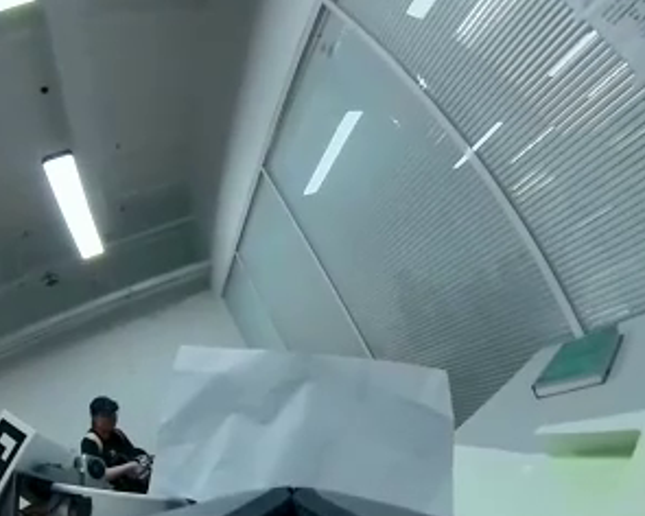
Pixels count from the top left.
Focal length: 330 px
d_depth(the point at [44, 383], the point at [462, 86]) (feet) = 6.7
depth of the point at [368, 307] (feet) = 5.9
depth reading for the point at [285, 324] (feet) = 9.0
